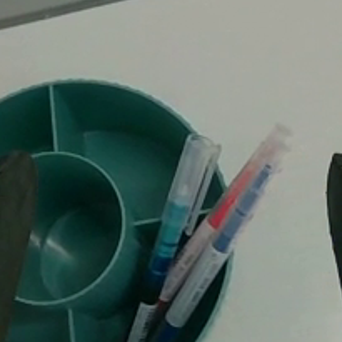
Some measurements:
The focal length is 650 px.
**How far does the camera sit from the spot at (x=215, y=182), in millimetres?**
Roughly 290 millimetres.

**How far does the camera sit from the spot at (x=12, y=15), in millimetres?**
Roughly 447 millimetres.

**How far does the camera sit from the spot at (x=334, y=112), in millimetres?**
Roughly 390 millimetres.

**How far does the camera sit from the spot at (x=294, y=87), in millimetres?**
Roughly 397 millimetres.

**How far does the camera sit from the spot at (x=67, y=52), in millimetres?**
Roughly 419 millimetres.

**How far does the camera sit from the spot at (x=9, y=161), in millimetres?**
Roughly 139 millimetres.

